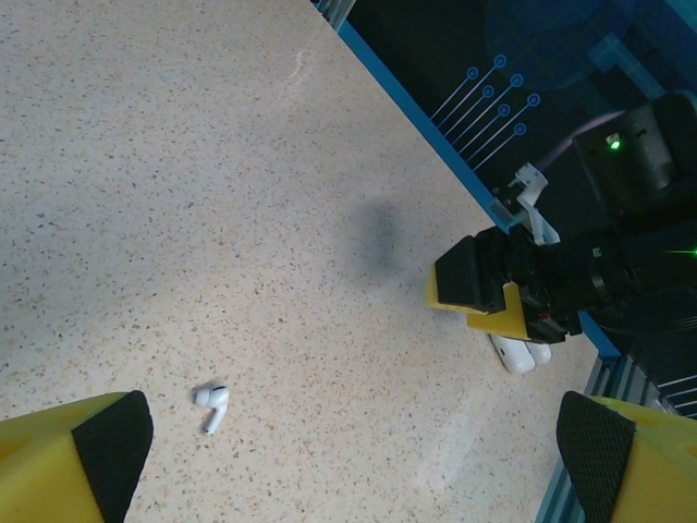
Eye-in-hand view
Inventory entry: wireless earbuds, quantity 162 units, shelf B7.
What's the depth to the point at (x=23, y=430), in cm? approx. 7.3 cm
Taking depth into account, what's the distance between the table at pixel (x=163, y=163) and the point at (x=621, y=353), in cm? approx. 67.2 cm
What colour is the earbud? The earbud is white.
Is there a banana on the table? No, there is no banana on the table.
Which of the point at (x=352, y=37) and the table at pixel (x=163, y=163) is the camera farther from? the point at (x=352, y=37)
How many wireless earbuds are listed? 162 units.
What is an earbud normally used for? Listening to audio.
